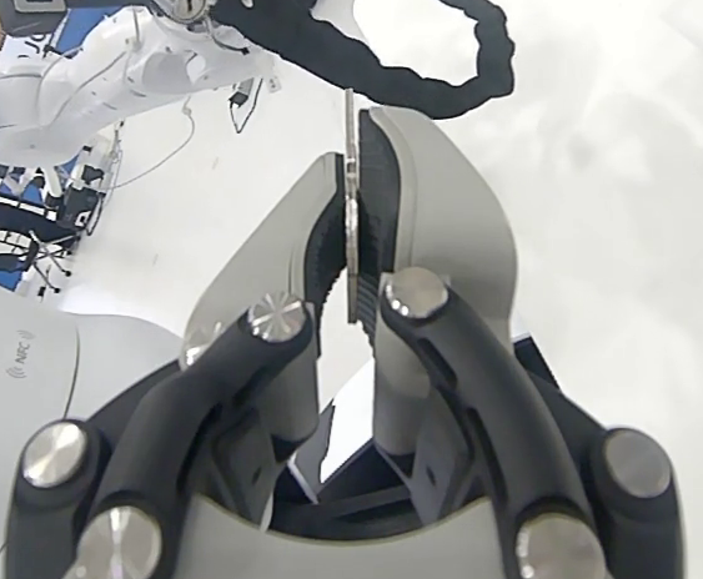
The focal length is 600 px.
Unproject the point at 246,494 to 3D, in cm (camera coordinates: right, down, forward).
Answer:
(-1.3, 2.7, 8.7)

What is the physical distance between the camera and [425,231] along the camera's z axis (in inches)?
3.90

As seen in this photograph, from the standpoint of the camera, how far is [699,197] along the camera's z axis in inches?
13.03

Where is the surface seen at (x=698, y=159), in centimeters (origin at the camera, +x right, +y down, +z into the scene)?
(19.7, -7.1, 33.5)

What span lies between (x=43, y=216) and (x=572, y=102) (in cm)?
404.9

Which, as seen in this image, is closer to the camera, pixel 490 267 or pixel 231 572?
pixel 231 572

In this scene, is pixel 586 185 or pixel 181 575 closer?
pixel 181 575

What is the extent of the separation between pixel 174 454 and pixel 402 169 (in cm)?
5.8

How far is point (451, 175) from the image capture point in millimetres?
105

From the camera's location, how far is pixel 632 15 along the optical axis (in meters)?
0.389

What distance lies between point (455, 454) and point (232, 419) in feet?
0.096

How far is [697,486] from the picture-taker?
12.05 inches

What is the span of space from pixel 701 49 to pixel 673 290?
147 millimetres

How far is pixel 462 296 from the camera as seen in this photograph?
0.333 ft

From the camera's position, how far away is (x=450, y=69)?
532 mm

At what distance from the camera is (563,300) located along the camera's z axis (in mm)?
385

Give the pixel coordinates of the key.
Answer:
(350, 122)

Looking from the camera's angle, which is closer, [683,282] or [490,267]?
[490,267]
